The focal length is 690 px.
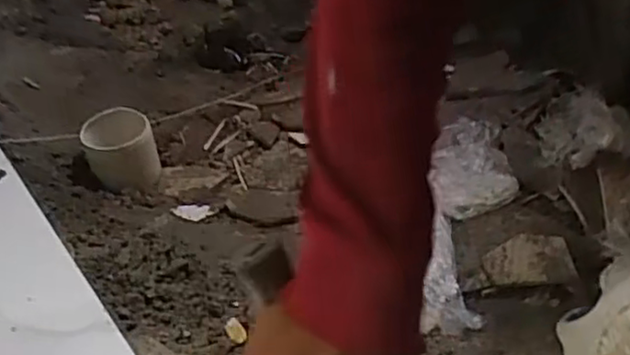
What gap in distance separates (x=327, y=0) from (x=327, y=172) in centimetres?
7.7

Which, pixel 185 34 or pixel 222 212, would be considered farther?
pixel 185 34

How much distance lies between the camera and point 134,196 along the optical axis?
949 mm

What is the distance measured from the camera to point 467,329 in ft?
2.313

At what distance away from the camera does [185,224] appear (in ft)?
2.861

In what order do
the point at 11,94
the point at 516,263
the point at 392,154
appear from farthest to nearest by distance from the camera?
the point at 11,94
the point at 516,263
the point at 392,154

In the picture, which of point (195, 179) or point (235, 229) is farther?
point (195, 179)

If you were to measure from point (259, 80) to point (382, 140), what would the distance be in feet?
2.920

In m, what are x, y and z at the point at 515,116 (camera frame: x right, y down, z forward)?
(0.286, -0.087, 0.982)

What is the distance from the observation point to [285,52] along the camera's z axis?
1.256 metres

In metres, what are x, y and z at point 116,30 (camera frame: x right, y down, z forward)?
(-0.388, -0.285, 1.356)

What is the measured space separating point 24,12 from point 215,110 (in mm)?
489

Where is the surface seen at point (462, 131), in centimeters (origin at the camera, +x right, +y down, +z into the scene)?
(20.1, -6.3, 94.3)

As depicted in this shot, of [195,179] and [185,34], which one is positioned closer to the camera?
[195,179]

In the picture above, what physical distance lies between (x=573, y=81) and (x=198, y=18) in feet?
2.279

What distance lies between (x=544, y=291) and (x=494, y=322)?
75mm

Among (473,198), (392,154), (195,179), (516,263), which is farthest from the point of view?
(195,179)

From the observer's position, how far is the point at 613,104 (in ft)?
3.069

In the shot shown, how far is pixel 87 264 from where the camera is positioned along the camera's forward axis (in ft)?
2.403

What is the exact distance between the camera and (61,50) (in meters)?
1.232

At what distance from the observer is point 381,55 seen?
1.002 feet

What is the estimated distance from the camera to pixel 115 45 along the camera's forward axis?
1283 millimetres

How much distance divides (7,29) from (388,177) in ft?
3.646
